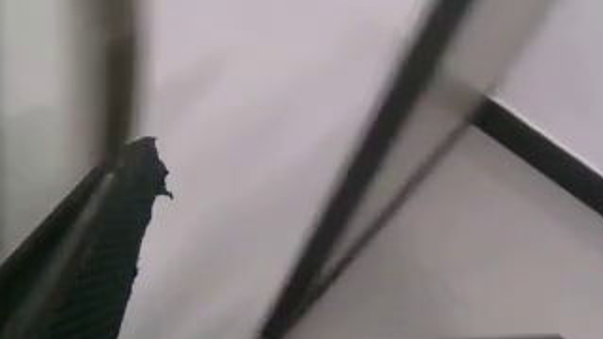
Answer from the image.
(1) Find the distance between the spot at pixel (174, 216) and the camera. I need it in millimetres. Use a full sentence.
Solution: The spot at pixel (174, 216) lies at roughly 288 mm from the camera.
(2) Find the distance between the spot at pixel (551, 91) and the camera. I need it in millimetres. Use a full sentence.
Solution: The spot at pixel (551, 91) lies at roughly 1407 mm from the camera.
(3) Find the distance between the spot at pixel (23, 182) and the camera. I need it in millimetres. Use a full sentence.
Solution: The spot at pixel (23, 182) lies at roughly 189 mm from the camera.
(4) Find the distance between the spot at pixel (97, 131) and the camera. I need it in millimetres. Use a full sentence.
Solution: The spot at pixel (97, 131) lies at roughly 207 mm from the camera.
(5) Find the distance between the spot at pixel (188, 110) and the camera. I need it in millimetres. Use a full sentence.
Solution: The spot at pixel (188, 110) lies at roughly 255 mm from the camera.
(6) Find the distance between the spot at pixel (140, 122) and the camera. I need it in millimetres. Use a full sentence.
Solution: The spot at pixel (140, 122) lies at roughly 227 mm from the camera.
